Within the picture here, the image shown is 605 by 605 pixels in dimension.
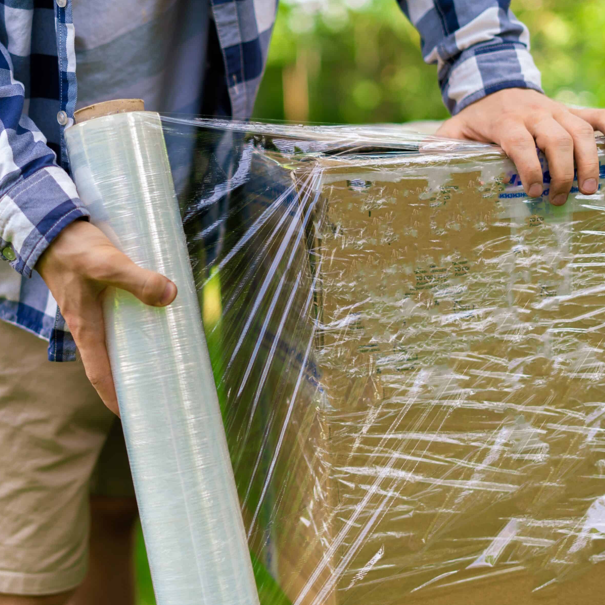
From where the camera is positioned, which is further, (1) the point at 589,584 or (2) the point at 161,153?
(1) the point at 589,584

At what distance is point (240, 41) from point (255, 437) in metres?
0.52

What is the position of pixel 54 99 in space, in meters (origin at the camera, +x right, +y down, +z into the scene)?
(-0.30, -0.25, 0.70)

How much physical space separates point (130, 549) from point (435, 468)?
27.4 inches

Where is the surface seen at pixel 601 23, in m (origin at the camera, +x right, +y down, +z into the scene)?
(1.65, -1.54, 3.21)

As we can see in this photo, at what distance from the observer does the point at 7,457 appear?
2.44 ft

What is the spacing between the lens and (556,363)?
605mm

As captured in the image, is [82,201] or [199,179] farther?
[199,179]

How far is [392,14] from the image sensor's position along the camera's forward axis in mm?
3275

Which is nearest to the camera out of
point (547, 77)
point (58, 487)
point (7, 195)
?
point (7, 195)

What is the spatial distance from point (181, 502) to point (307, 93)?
10.3 feet

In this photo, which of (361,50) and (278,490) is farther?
(361,50)

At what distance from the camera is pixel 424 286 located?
57 cm

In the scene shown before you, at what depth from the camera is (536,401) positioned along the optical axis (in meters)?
0.61

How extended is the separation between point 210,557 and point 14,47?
58 cm

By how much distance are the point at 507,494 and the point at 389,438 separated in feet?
0.48

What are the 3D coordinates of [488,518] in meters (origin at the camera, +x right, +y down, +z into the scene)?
(0.19, 0.23, 0.61)

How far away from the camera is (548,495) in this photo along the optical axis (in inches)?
24.3

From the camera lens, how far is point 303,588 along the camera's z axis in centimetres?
59

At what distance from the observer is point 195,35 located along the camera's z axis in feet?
2.61

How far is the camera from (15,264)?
0.55 metres

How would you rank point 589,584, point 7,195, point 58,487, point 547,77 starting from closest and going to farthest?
point 7,195 → point 589,584 → point 58,487 → point 547,77

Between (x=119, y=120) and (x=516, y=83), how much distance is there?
505mm
